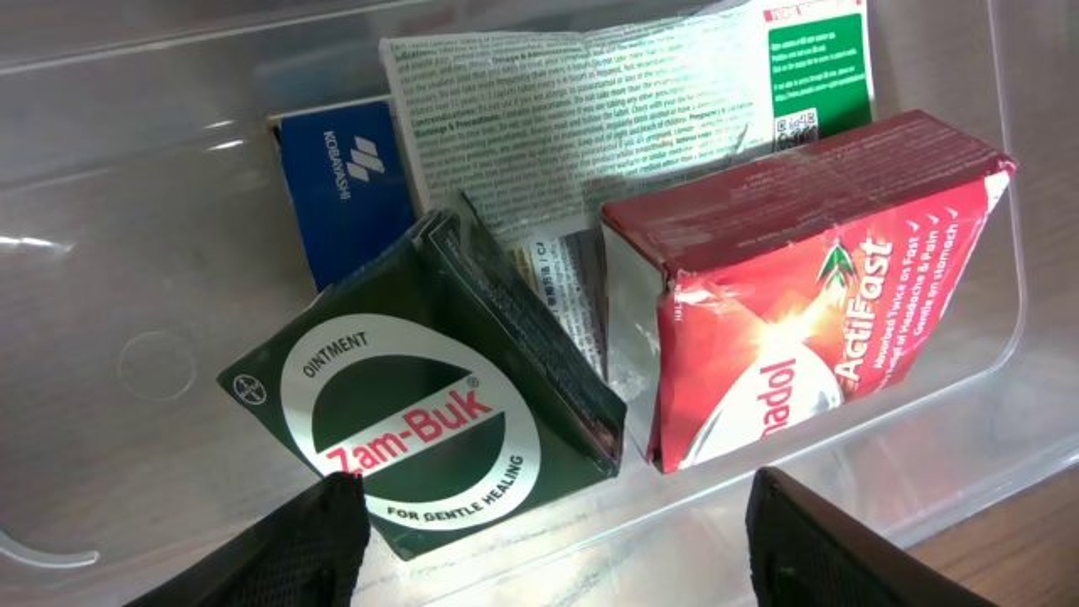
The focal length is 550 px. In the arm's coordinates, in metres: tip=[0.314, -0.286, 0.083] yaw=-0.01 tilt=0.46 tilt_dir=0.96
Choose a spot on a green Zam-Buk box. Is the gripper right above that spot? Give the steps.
Green Zam-Buk box: pixel (425, 388)
Where the gripper would land: (517, 467)
Error right in the image ≈ -0.018 m
Error up in the image ≈ 0.017 m
Image right, in the arm's axes = (cos(yaw), sin(yaw)) = (cos(-0.01), sin(-0.01)) = (1.000, -0.010)
Image up, in the arm's axes = (-sin(yaw), cos(yaw)) = (0.010, 1.000)
Move = error right × image right + error up × image up = -0.018 × (1.000, -0.010) + 0.017 × (0.010, 1.000) = (-0.018, 0.017) m
Target = tip + move = (0.314, -0.286) + (-0.018, 0.017) = (0.296, -0.269) m
Length of the move = √((-0.018)² + 0.017²) = 0.025 m
Lined up (within 0.02 m)? 0.025 ≥ 0.02, so no
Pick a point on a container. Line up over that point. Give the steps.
Container: pixel (155, 277)
Where the gripper would land: (517, 467)
Error right in the image ≈ -0.090 m
Error up in the image ≈ 0.035 m
Image right, in the arm's axes = (cos(yaw), sin(yaw)) = (cos(-0.01), sin(-0.01)) = (1.000, -0.010)
Image up, in the arm's axes = (-sin(yaw), cos(yaw)) = (0.010, 1.000)
Move = error right × image right + error up × image up = -0.090 × (1.000, -0.010) + 0.035 × (0.010, 1.000) = (-0.090, 0.036) m
Target = tip + move = (0.314, -0.286) + (-0.090, 0.036) = (0.224, -0.250) m
Length of the move = √((-0.090)² + 0.036²) = 0.097 m
Lined up before moving (within 0.02 m)? 0.097 ≥ 0.02, so no
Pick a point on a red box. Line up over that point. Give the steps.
Red box: pixel (796, 255)
Where the gripper would land: (517, 467)
Error right in the image ≈ 0.053 m
Error up in the image ≈ 0.043 m
Image right, in the arm's axes = (cos(yaw), sin(yaw)) = (cos(-0.01), sin(-0.01)) = (1.000, -0.010)
Image up, in the arm's axes = (-sin(yaw), cos(yaw)) = (0.010, 1.000)
Move = error right × image right + error up × image up = 0.053 × (1.000, -0.010) + 0.043 × (0.010, 1.000) = (0.053, 0.042) m
Target = tip + move = (0.314, -0.286) + (0.053, 0.042) = (0.367, -0.244) m
Length of the move = √(0.053² + 0.042²) = 0.068 m
Lined up before moving (within 0.02 m)? 0.068 ≥ 0.02, so no
